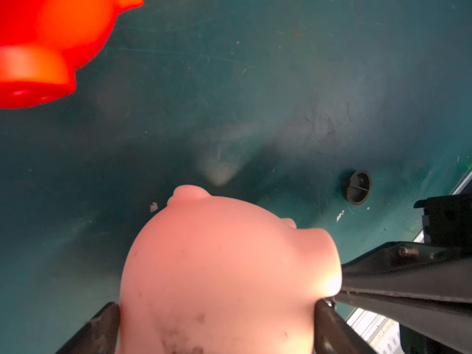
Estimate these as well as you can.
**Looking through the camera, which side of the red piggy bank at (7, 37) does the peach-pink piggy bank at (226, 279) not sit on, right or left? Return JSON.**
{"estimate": "left"}

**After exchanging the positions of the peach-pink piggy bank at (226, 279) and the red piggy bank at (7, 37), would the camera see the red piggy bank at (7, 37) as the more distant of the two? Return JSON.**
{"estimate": "yes"}

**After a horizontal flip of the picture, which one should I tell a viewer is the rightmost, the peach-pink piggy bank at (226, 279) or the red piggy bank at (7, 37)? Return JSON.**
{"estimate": "the red piggy bank"}

